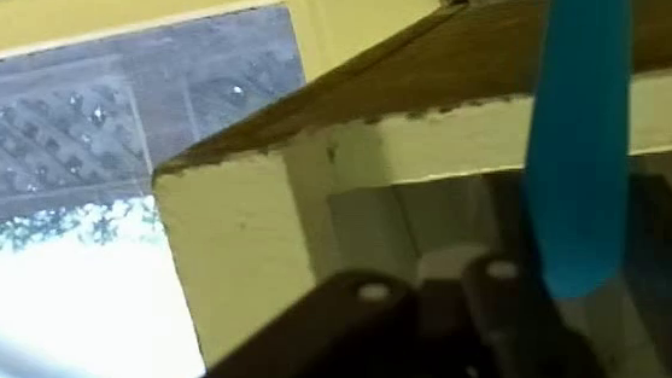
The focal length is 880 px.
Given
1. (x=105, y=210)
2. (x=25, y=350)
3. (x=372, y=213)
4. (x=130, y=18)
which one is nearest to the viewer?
(x=372, y=213)

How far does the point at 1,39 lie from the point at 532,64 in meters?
0.542

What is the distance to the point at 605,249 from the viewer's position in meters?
0.153

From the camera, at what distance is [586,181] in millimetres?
154

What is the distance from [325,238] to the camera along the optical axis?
0.266 meters

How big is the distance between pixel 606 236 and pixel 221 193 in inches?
5.28

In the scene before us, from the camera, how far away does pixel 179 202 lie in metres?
0.267

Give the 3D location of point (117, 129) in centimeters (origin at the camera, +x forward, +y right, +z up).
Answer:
(72.6, -17.4, 4.8)

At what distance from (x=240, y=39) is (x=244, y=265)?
408 millimetres

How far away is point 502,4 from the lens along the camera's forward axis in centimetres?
50.7

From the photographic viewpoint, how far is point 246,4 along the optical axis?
62.4cm

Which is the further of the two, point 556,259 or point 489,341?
point 556,259

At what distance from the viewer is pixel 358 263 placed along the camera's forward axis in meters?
0.281

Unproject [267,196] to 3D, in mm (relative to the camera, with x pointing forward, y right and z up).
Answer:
(256, -19, -2)

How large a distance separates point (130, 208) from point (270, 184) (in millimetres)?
518

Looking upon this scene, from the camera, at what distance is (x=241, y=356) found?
10.9 cm

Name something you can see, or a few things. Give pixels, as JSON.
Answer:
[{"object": "blue butter knife", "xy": [585, 38]}]

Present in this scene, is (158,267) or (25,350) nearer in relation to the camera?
(158,267)
